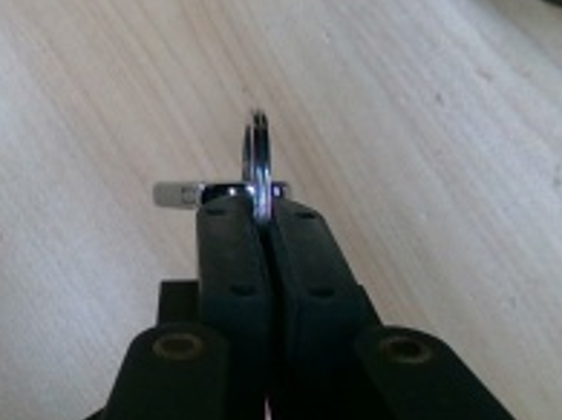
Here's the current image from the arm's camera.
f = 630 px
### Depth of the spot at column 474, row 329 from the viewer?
21.6cm

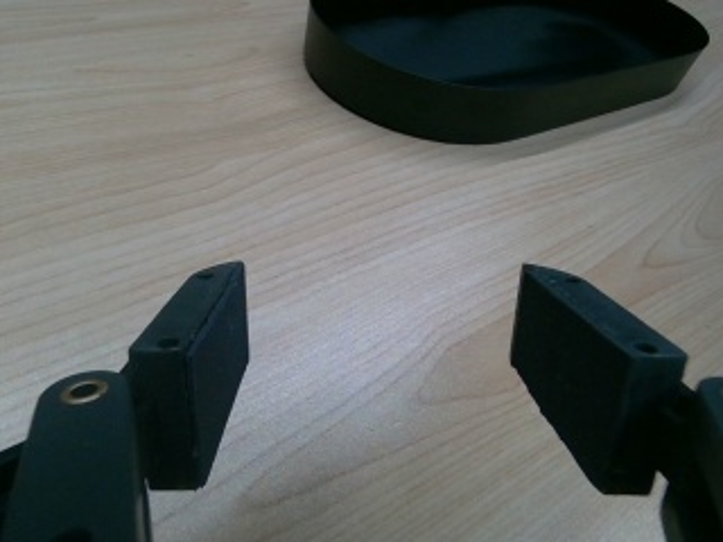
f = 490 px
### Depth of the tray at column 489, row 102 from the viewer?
23.8cm

